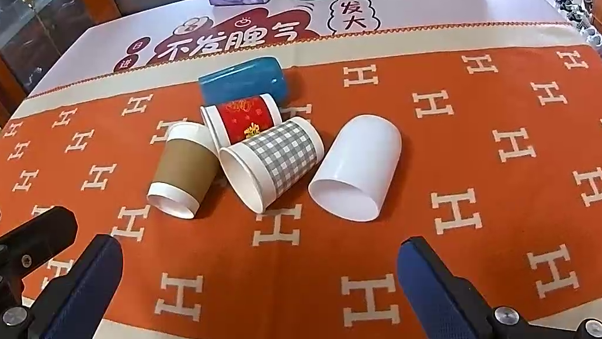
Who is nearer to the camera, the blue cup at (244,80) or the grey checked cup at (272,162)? the grey checked cup
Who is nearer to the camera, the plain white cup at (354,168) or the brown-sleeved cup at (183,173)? the plain white cup
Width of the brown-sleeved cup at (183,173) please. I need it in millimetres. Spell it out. sixty-two millimetres
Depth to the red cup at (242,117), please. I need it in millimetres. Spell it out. three hundred eighty-three millimetres
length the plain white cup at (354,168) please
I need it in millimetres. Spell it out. one hundred four millimetres
